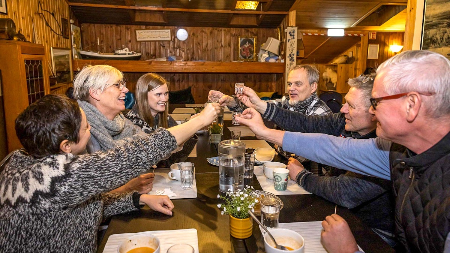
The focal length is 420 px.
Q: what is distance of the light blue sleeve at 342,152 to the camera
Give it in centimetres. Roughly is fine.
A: 150 cm
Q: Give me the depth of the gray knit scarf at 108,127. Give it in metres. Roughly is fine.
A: 1.96 m
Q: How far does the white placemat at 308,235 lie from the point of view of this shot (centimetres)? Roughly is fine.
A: 128 cm
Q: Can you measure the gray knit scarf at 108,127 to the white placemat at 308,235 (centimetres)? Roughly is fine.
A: 110 cm
